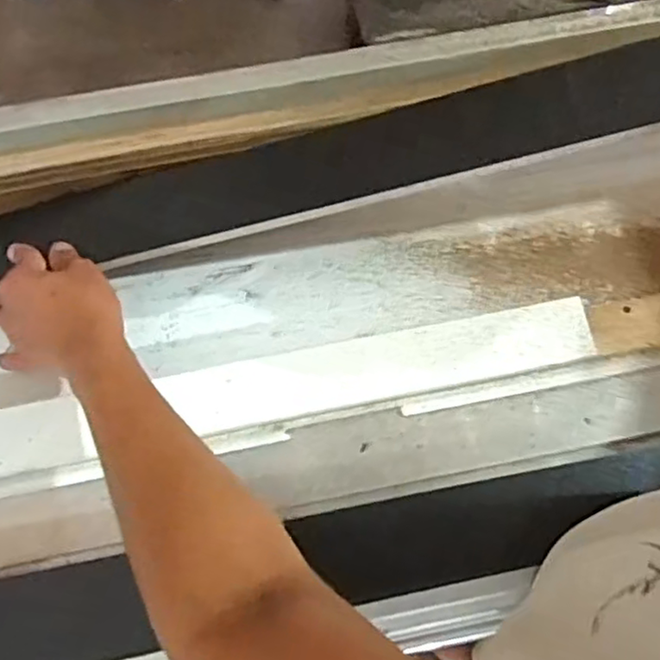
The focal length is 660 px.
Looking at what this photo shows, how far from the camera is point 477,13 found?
568mm

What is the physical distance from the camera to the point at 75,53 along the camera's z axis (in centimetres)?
65.2

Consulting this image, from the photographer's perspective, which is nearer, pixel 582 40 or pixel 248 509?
pixel 248 509

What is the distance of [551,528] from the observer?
494 millimetres

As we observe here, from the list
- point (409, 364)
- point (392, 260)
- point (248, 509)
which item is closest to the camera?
point (248, 509)

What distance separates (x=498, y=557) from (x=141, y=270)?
1.222 ft

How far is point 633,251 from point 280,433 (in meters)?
0.339

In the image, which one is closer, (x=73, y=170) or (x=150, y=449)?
(x=150, y=449)

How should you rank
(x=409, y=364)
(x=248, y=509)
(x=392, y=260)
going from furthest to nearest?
(x=392, y=260) → (x=409, y=364) → (x=248, y=509)

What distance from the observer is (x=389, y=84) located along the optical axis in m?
0.526

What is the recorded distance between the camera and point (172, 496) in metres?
0.336

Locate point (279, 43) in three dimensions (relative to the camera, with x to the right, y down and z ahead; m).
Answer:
(-0.048, -0.280, 0.638)

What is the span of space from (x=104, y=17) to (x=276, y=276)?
0.325 meters

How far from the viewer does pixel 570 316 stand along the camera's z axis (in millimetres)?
516

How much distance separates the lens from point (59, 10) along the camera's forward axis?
2.136 feet

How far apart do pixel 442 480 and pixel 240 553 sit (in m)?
0.245

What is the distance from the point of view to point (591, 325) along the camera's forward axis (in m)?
0.531

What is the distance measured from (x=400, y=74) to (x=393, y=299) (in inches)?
7.21

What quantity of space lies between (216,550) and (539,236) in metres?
0.391

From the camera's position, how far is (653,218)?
1.860ft

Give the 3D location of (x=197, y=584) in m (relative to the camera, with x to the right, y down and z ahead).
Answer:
(-0.058, 0.112, 0.295)

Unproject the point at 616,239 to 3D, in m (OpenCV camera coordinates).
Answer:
(0.250, -0.079, 0.561)
